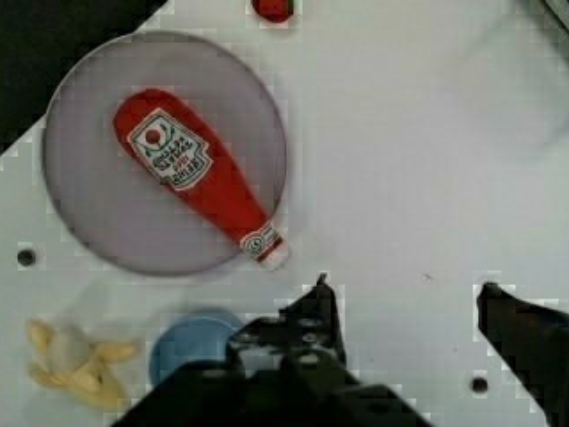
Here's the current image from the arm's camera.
Operator: Quick check: how far is pixel (338, 64) from the white counter seen at (415, 159)? (Unit: centimeters)
Robot: 12.6 cm
Operator: Please tell me the depth of the white counter seen at (415, 159) as seen from the camera. (Unit: centimeters)
Robot: 56.8 cm
Operator: Camera-to-big pale mauve round plate seen at (96, 214) range? (Unit: centimeters)
Robot: 56.3 cm
Operator: Looking at this photo, what's the depth of pixel (25, 321)? (Unit: centimeters)
Robot: 57.0 cm
Operator: i need the depth for pixel (338, 64)
(Unit: centimeters)
Robot: 56.2 cm
Operator: Pick the farther one: pixel (116, 335) or pixel (11, 123).
Robot: pixel (11, 123)
Operator: Could you estimate how far pixel (340, 132) is from the camera? (Unit: centimeters)
Robot: 56.4 cm
Operator: distance from camera to pixel (40, 370)? (Unit: centimeters)
Robot: 56.7 cm
